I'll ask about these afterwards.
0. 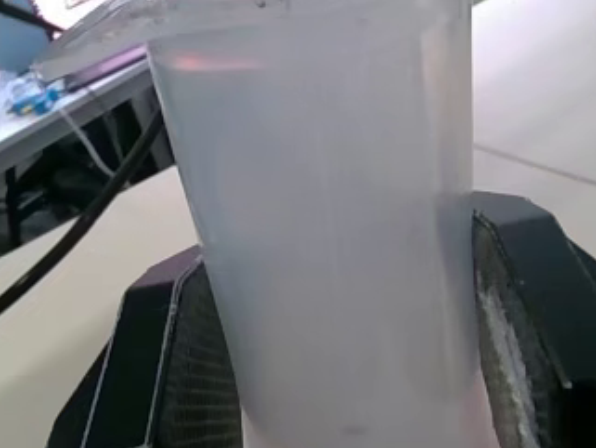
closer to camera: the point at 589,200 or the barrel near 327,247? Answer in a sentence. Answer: The barrel near 327,247 is nearer.
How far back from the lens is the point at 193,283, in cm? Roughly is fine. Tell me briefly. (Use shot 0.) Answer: Around 9 cm.
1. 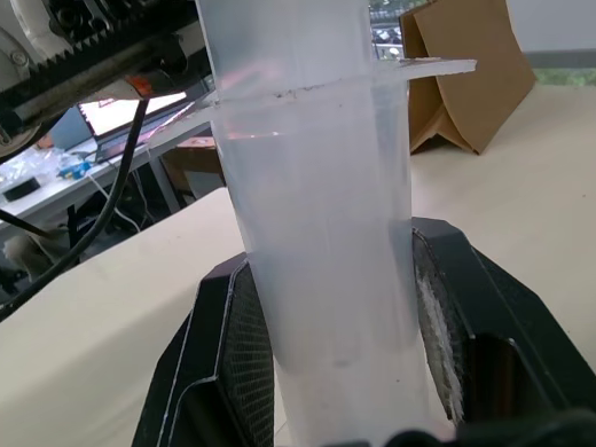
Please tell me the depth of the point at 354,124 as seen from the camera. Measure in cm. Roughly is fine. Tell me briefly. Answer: Estimated at 8 cm.
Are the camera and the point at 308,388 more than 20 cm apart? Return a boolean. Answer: false
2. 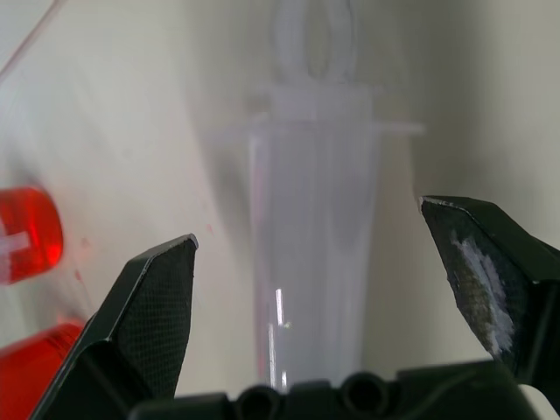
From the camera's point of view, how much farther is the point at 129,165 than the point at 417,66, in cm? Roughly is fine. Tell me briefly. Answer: 7 cm more distance.
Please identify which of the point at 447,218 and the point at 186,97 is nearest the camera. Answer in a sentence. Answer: The point at 447,218 is nearer the lens.
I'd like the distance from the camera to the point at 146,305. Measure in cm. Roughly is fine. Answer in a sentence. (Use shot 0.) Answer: I'd say 8 cm.
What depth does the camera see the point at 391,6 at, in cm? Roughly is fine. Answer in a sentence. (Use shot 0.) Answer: The depth is 7 cm.
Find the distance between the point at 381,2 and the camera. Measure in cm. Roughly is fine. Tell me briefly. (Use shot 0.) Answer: 7 cm or so.
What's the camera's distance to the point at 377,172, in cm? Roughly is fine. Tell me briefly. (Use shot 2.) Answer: Around 10 cm.
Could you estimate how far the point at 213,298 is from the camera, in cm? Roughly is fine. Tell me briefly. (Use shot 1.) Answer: Roughly 8 cm.
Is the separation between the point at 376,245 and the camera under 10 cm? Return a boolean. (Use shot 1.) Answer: true
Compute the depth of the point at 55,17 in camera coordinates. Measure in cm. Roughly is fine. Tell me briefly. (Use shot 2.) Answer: Estimated at 17 cm.
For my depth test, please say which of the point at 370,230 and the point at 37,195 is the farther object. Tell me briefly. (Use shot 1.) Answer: the point at 37,195
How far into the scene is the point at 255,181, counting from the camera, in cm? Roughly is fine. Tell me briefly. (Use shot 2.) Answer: 12 cm or so.
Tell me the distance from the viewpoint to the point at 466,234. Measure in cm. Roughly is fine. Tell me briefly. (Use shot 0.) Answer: Estimated at 9 cm.
